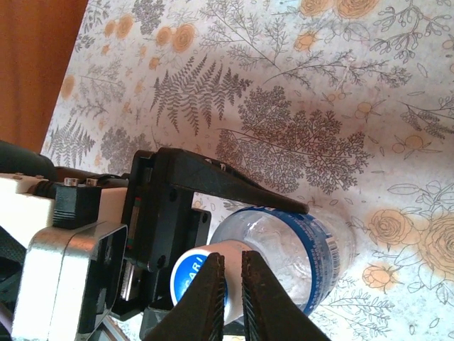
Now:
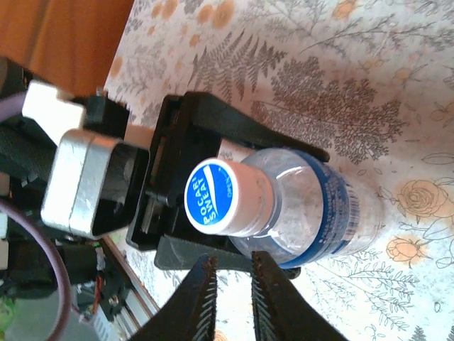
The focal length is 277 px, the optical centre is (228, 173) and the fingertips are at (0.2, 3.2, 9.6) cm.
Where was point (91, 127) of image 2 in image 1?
[63, 223]
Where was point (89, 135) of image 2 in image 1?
[62, 237]
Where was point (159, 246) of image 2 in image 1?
[144, 319]
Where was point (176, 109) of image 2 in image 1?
[148, 167]
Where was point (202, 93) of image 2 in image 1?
[177, 150]
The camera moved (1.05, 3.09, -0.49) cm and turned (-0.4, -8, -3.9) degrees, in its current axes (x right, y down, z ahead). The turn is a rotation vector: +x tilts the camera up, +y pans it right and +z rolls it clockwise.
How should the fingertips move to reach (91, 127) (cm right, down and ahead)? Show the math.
Match in image 1: (63, 223)
Lens distortion: small
Corrected for the turn = (63, 223) rotated by (0.4, 8, 3.9) degrees = (109, 208)
Parallax in y = 208 - 127 = 81 px
Pixels from centre = 208 - 173 = 35 px
Depth = (focal length * move down - pixels from centre * move ahead) / parallax = (277 * 3.09 - 35 * (-0.49)) / 81 = (855.93 - (-17.15)) / 81 = 873.08 / 81 = 10.8 cm
Right of the camera = (x - centre x) * depth / focal length = (91 - 228) * 10.8 / 277 = -5.3 cm
Down from the camera = (y - centre y) * depth / focal length = (127 - 173) * 10.8 / 277 = -1.8 cm
Offset = (right, down, depth) - fingertips = (-5.3, -1.8, 10.8) - (0.2, 3.2, 9.6) = (-5.5, -5.0, 1.2) cm
Is that point where the fingertips would close? no
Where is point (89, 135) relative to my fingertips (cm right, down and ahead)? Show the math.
Match in image 1: (62, 237)
Lens distortion: small
Corrected for the turn = (62, 237) rotated by (0.4, 8, 3.9) degrees = (107, 221)
Parallax in y = 221 - 135 = 86 px
Pixels from centre = 221 - 173 = 48 px
Depth = (focal length * move down - pixels from centre * move ahead) / parallax = (277 * 3.09 - 48 * (-0.49)) / 86 = (855.93 - (-23.52)) / 86 = 879.45 / 86 = 10.2 cm
Right of the camera = (x - centre x) * depth / focal length = (89 - 228) * 10.2 / 277 = -5.1 cm
Down from the camera = (y - centre y) * depth / focal length = (135 - 173) * 10.2 / 277 = -1.4 cm
Offset = (right, down, depth) - fingertips = (-5.1, -1.4, 10.2) - (0.2, 3.2, 9.6) = (-5.3, -4.6, 0.6) cm
Is that point where the fingertips would close? no
